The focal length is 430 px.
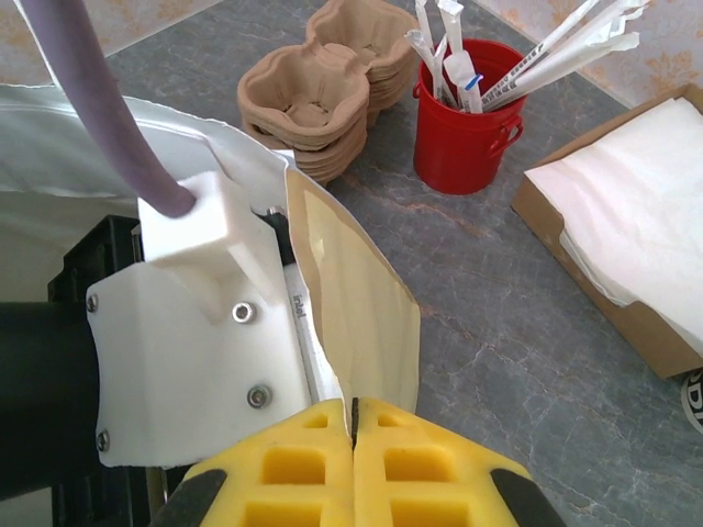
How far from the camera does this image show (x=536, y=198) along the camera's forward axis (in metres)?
0.39

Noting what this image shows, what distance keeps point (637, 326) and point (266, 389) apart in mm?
357

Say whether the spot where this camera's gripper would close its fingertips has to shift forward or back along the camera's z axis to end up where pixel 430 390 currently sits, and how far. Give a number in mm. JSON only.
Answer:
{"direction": "forward", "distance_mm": 273}

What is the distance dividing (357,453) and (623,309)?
364mm

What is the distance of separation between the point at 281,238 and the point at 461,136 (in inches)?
11.82

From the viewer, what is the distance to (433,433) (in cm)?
7.4

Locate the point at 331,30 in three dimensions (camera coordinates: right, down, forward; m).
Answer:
(-0.026, -0.237, 0.440)

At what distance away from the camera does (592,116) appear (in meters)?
0.48

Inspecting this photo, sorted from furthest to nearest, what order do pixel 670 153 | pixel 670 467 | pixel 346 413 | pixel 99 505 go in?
pixel 670 153 > pixel 670 467 > pixel 99 505 > pixel 346 413

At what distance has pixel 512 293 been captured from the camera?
0.40m

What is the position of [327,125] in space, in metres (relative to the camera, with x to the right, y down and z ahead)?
(-0.023, -0.112, 0.359)

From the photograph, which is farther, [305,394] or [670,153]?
[670,153]

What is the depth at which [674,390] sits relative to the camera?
13.92 inches

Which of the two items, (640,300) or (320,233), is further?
(640,300)

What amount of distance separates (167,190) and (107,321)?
0.06 m

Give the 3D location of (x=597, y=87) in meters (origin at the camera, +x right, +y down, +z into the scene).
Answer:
(0.286, -0.205, 0.505)

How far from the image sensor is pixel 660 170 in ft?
1.31

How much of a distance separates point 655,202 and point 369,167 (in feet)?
0.91

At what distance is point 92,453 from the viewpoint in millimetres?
123

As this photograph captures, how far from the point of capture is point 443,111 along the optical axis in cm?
35.7

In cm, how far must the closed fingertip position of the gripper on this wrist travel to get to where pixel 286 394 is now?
1.8

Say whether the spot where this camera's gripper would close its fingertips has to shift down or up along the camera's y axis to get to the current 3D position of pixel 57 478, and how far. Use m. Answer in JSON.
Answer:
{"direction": "down", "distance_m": 0.026}

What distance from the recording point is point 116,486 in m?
0.12

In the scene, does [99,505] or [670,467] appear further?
[670,467]

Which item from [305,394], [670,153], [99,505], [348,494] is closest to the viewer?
[348,494]

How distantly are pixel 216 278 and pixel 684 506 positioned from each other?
1.299 feet

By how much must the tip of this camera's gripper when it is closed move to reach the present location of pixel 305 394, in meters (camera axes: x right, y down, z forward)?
(-0.012, -0.004, 0.007)
